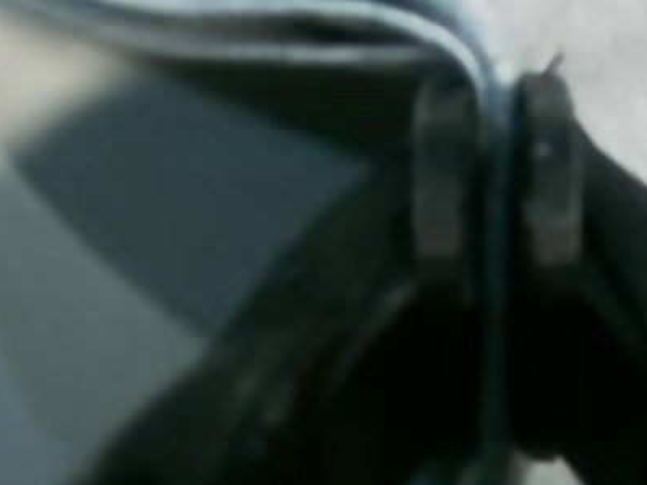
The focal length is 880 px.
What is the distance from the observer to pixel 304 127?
168mm

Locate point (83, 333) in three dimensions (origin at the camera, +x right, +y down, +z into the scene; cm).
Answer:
(-4.1, 1.6, 16.8)

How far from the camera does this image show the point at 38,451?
0.165 metres

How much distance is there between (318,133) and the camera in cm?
16.8

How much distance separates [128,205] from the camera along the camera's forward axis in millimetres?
169

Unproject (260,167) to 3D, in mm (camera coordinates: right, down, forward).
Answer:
(-11, -14, 169)

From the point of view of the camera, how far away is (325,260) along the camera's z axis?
0.089m

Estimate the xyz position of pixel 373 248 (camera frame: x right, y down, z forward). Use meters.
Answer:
(0.005, 0.001, 0.089)

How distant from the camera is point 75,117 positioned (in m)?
0.168

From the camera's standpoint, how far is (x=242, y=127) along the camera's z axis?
169mm

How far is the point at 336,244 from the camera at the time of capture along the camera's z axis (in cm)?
9.1

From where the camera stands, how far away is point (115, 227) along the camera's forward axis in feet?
0.554
